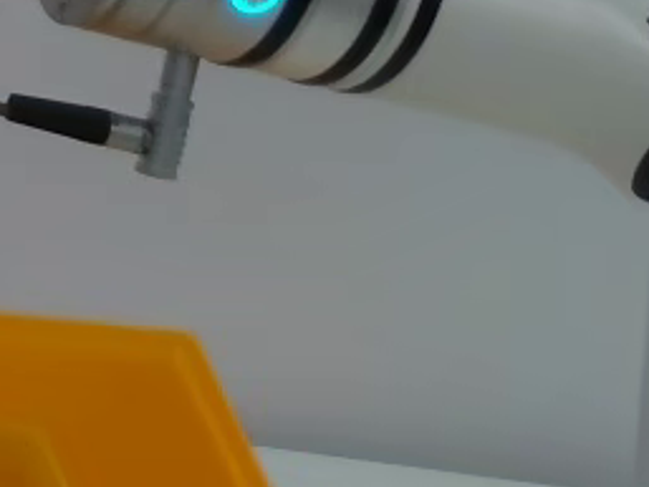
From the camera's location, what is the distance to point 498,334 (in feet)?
2.715

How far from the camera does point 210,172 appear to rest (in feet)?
2.775

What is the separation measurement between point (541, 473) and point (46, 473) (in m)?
0.486

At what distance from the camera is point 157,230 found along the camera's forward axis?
0.856 metres

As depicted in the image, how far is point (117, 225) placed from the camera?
86.0 cm

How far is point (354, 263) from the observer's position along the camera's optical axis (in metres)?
0.837

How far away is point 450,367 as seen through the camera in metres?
0.834

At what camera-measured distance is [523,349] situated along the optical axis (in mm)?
826

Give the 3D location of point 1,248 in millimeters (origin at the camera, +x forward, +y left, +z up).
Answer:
(874, 186, -3)

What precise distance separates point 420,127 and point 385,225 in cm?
5.6

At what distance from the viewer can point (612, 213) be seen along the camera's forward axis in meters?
0.810

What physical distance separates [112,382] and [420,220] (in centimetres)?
33.8

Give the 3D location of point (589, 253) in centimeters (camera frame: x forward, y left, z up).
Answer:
(81.5, -13.6, -0.6)

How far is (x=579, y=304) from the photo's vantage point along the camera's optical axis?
2.686 feet

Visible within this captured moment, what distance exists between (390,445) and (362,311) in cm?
7.5

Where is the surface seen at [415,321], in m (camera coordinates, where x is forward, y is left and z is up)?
(0.834, -0.049, -0.042)
